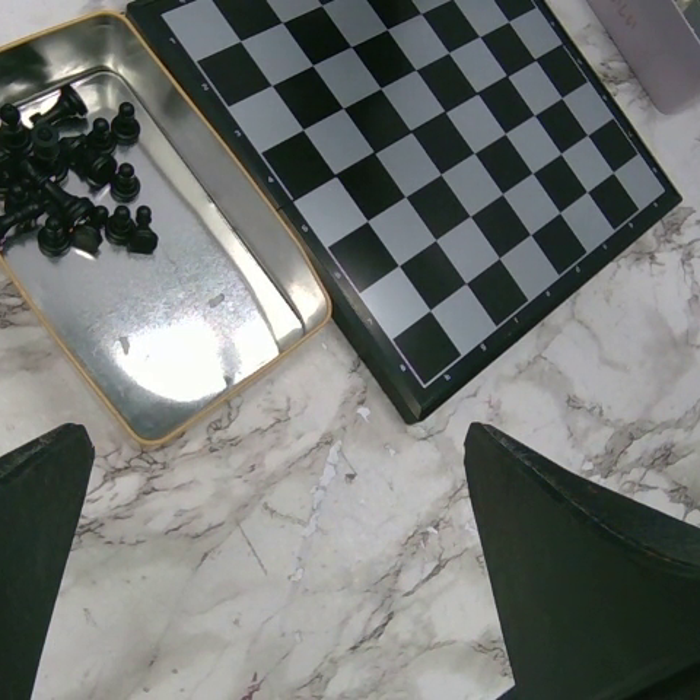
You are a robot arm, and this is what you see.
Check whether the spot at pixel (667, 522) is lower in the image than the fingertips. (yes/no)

Yes.

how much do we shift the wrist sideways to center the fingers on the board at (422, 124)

82 millimeters right.

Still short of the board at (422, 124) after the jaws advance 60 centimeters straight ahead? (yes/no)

No.

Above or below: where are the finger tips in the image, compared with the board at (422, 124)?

Below.

